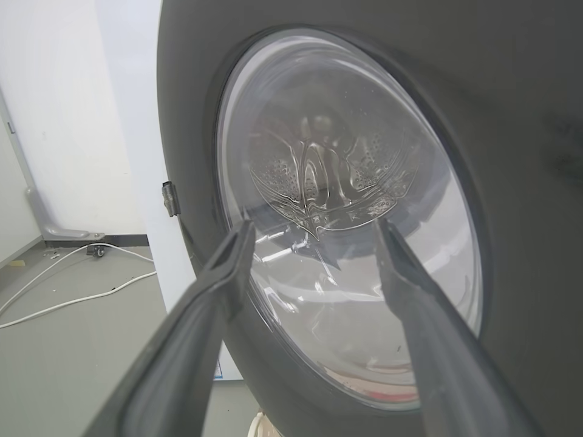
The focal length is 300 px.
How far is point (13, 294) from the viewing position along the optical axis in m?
0.981

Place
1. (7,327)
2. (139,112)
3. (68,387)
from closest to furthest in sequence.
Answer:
(139,112), (68,387), (7,327)

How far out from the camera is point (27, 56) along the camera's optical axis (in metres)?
0.911

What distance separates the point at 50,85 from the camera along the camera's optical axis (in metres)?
0.947

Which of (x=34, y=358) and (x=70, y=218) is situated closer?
(x=34, y=358)

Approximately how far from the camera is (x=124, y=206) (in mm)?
1130

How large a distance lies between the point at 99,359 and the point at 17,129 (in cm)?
81.0

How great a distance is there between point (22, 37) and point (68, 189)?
48.2cm

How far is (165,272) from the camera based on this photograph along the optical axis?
52.0cm

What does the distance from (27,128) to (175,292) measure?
916 mm

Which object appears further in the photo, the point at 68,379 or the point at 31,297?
the point at 31,297

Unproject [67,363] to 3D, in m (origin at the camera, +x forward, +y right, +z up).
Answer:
(0.743, -0.528, -0.344)

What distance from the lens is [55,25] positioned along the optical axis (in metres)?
0.869

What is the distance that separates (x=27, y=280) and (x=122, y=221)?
1.115ft

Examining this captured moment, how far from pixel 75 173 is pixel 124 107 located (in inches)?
33.70

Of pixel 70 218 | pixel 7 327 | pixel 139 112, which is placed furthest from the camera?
pixel 70 218

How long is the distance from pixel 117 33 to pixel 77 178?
35.31 inches

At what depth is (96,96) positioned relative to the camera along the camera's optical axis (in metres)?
0.957

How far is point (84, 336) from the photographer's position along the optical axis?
0.820 m

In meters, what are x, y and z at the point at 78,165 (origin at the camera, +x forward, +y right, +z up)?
(1.064, -0.725, 0.180)

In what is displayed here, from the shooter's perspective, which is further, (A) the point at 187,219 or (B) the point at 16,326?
(B) the point at 16,326

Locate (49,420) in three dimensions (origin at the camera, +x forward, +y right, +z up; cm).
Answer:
(61.9, -48.1, -40.3)

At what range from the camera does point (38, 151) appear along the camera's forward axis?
1.044 m
